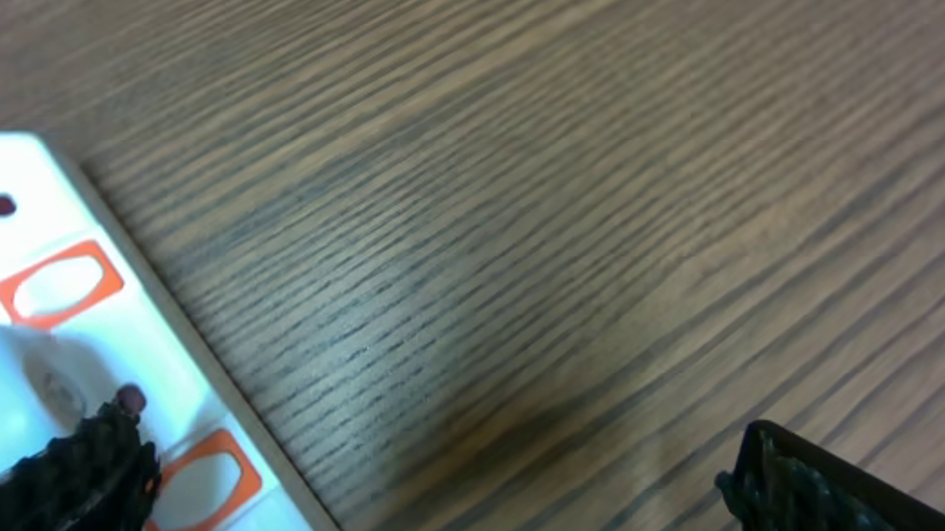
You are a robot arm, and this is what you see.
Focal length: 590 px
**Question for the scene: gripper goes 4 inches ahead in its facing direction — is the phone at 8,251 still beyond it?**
no

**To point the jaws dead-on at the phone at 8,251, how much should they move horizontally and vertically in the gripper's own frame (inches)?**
left by 4 inches and up by 1 inch

